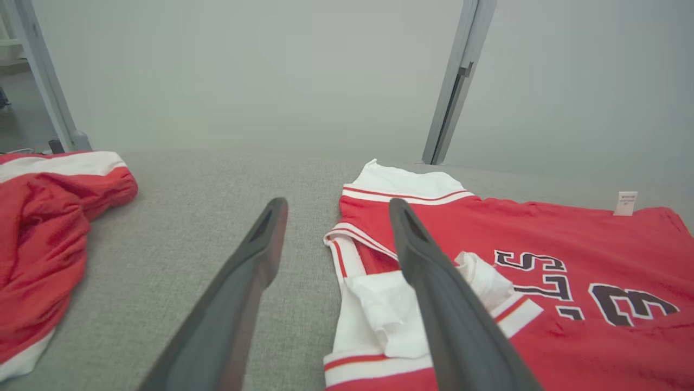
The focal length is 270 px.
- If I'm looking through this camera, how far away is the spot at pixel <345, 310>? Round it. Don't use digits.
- eighteen centimetres
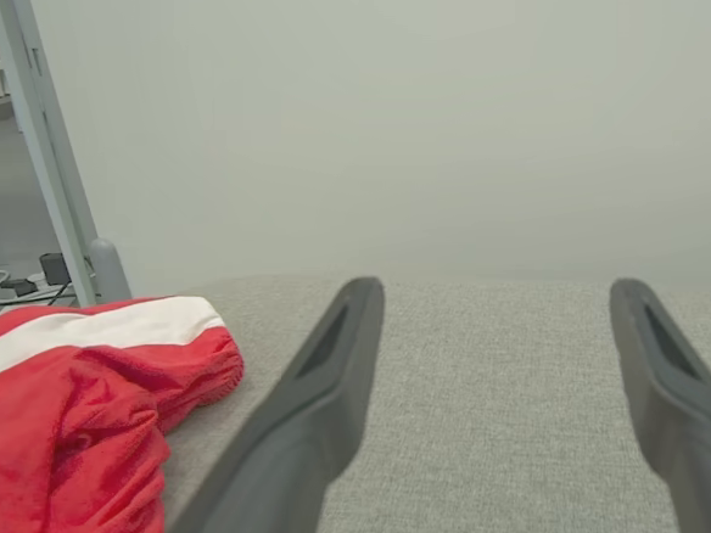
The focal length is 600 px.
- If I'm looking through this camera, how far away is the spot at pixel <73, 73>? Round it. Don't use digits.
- eighty-seven centimetres
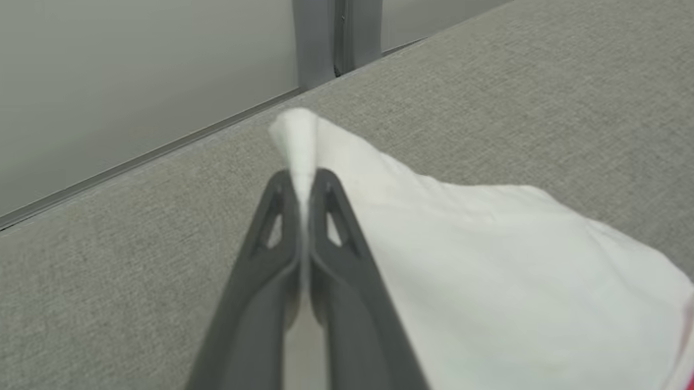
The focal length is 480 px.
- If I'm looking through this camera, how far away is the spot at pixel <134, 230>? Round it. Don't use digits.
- nineteen centimetres
